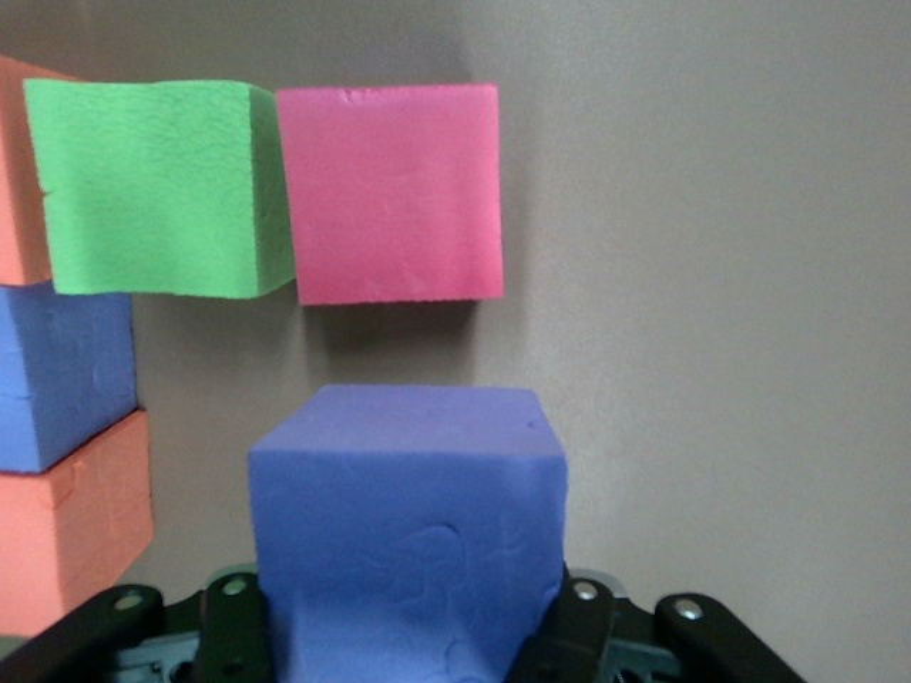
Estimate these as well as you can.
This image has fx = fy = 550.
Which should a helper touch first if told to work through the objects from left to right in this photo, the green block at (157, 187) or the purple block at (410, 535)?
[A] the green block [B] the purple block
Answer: A
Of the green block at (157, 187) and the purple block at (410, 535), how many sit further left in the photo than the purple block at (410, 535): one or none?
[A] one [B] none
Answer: A
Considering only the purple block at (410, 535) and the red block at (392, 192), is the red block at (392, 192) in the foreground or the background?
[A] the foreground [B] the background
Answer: B
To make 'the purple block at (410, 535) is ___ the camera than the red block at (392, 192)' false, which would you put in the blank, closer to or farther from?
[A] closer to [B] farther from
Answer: B
